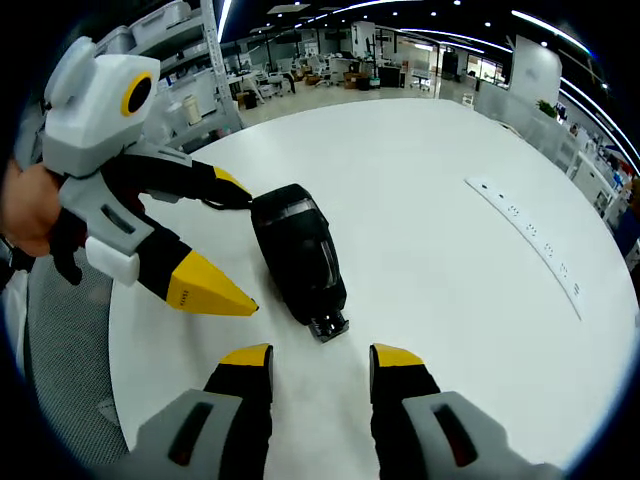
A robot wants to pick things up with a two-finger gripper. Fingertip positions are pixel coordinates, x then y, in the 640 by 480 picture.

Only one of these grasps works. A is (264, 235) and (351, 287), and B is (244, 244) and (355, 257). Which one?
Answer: B

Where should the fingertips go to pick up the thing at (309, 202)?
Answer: [[254, 277], [344, 239]]

